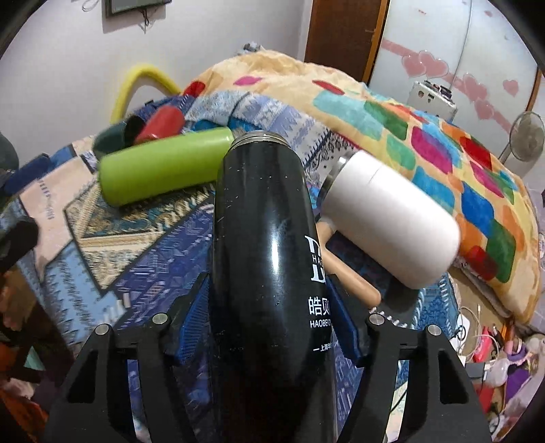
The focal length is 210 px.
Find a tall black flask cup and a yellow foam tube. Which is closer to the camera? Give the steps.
Tall black flask cup: pixel (271, 368), depth ~ 6.9 cm
Yellow foam tube: pixel (142, 70), depth ~ 82.2 cm
Compare the depths: 6.9 < 82.2
Closer: tall black flask cup
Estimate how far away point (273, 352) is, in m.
0.072
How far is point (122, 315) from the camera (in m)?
0.144
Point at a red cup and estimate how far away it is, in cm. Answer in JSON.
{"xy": [167, 122], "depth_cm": 25.5}
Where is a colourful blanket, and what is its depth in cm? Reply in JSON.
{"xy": [415, 157], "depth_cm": 40.9}
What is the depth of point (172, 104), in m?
0.587
